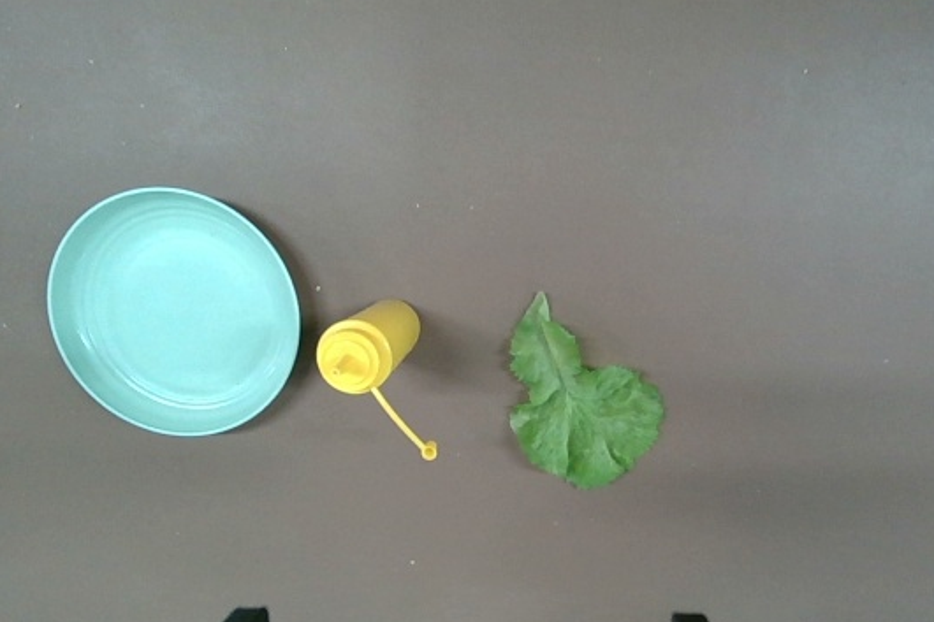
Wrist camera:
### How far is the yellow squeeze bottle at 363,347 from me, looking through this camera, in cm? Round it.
about 41 centimeters

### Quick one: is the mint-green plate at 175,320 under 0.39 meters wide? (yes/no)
yes

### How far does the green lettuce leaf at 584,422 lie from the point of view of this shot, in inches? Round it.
about 23 inches

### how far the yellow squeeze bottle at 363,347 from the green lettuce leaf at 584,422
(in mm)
about 225 millimeters

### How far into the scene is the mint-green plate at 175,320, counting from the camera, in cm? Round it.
about 56 centimeters

